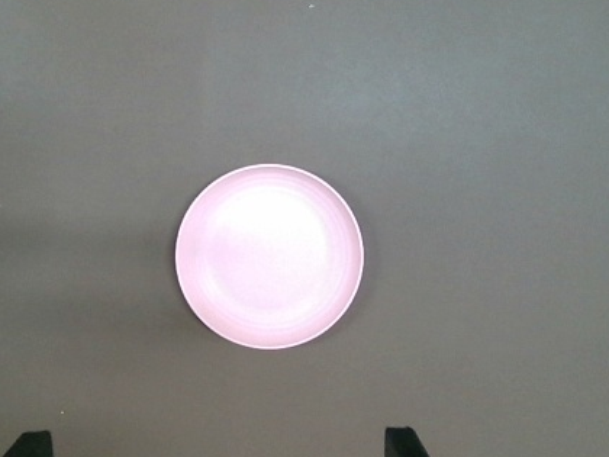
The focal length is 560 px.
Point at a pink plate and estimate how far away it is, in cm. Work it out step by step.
Position in the image: (268, 256)
Edges: (174, 256), (364, 256)
Span in pixels = 364 - 174 = 190 px
Physical span ~ 19.9 cm
Distance = focal length * physical span / span in pixels = 560 * 19.9 / 190 = 58.7 cm
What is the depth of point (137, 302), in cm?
62.3
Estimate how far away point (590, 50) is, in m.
0.567
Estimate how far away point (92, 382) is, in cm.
63.9
